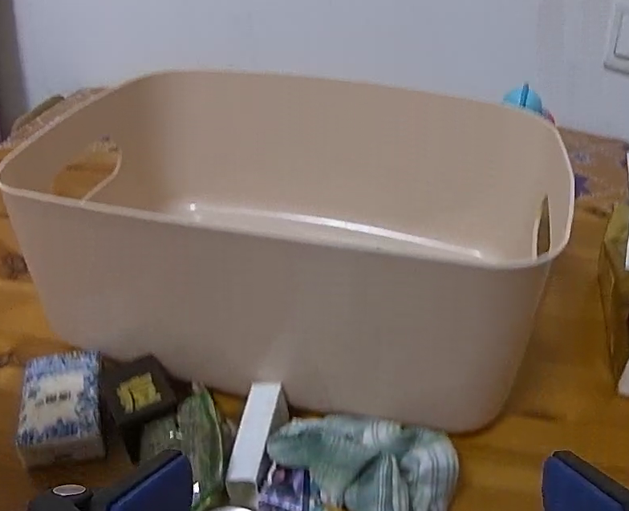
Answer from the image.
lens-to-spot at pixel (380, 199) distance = 43 centimetres
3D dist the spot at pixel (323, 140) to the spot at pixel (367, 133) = 3 centimetres
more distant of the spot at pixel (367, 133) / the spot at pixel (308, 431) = the spot at pixel (367, 133)
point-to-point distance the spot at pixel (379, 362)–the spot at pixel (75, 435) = 15 centimetres
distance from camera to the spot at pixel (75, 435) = 27 centimetres
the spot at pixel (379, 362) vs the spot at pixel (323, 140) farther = the spot at pixel (323, 140)
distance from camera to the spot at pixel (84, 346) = 33 centimetres
